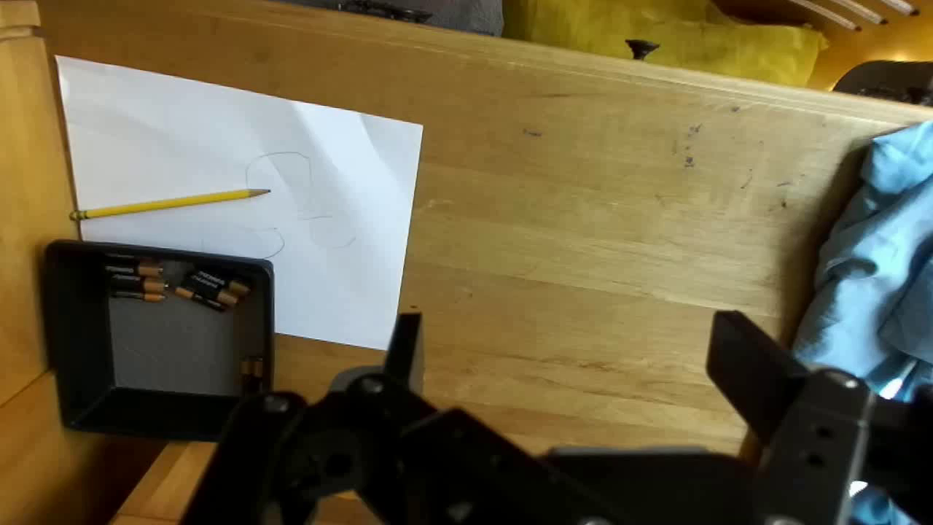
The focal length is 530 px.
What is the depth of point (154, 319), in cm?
51.2
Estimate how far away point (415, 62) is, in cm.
41.3
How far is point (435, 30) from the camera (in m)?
0.408
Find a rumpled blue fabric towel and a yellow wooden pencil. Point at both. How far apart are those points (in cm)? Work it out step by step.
Rumpled blue fabric towel: pixel (859, 307), depth ≈ 46.7 cm
Yellow wooden pencil: pixel (168, 204), depth ≈ 46.5 cm
Gap in the image plane ≈ 60.9 cm
Depth gap = 46.7 - 46.5 = 0.2 cm
Total distance = √(gap in the image plane² + depth gap²) = √(60.9² + 0.2²) = 60.9 cm
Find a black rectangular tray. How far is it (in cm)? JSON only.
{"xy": [164, 410], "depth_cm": 53.0}
